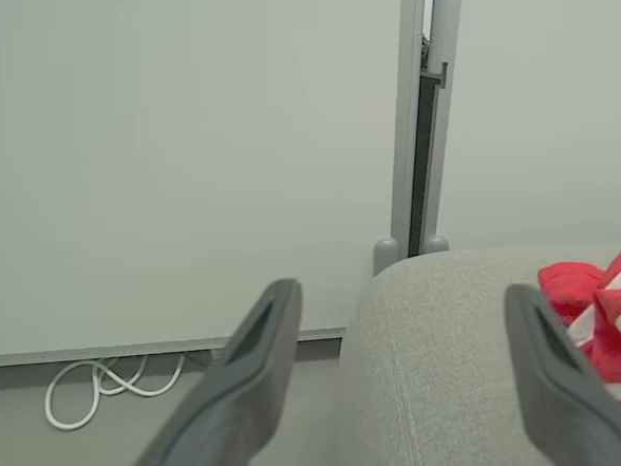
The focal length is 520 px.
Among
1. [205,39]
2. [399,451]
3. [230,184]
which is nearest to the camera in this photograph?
[399,451]

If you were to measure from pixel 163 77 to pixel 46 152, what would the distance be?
0.587 feet

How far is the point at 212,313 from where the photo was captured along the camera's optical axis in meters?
0.840

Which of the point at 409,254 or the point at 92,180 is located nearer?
the point at 92,180

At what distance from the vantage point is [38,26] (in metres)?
0.662

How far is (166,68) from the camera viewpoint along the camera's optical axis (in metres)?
0.687

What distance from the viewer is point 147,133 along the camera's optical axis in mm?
719

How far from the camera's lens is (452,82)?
0.703 metres

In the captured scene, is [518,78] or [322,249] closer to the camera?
[518,78]

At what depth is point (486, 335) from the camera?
36.6cm

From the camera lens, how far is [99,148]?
2.378 feet

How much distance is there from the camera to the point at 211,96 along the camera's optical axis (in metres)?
0.702

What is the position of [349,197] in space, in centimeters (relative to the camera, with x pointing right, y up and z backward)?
(5.7, 5.2, -77.0)

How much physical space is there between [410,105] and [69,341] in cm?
62.3

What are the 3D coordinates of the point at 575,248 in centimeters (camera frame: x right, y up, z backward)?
(28.3, -1.6, -51.5)

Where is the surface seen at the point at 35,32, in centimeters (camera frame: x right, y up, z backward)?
(-31.2, 22.9, -66.5)

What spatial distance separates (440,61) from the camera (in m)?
0.693

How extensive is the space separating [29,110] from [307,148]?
1.112 feet

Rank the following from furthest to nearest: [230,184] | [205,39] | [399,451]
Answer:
1. [230,184]
2. [205,39]
3. [399,451]

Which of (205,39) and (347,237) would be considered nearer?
(205,39)

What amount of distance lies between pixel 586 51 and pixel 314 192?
17.10 inches

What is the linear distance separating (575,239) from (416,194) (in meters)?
0.292

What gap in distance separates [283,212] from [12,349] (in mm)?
461
